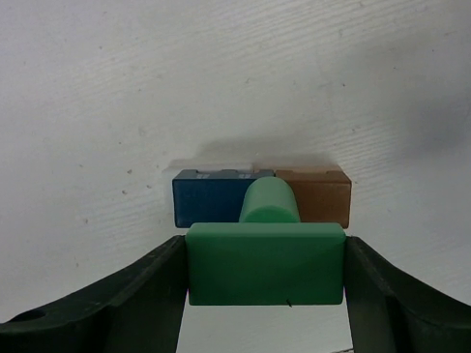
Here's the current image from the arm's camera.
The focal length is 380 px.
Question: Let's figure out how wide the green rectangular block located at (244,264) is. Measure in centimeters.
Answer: That'd be about 3.1 cm.

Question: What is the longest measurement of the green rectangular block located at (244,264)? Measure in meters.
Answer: It's 0.057 m long.

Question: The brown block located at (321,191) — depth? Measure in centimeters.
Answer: Estimated at 22.5 cm.

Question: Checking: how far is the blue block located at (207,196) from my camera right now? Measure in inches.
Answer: 8.8 in from the camera.

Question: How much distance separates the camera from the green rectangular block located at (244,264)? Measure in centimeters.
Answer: Estimated at 14.1 cm.

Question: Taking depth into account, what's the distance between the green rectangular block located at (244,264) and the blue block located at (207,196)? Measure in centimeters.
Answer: They're about 9.2 cm apart.

